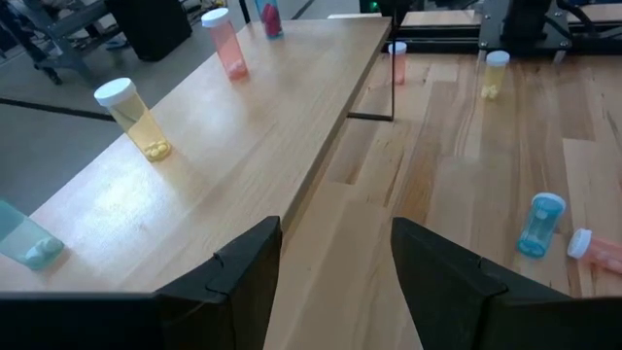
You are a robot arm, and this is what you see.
[request] After mirroring the image top-to-bottom, is the pink bottle @ (597, 251) on the left or right side?
[1] left
[2] right
[reply] 2
[request] If you stood where the camera is, facing the same way, which way, right or left, would you turn your head to look straight at the pink bottle @ (597, 251)?
[1] right
[2] left
[reply] 1
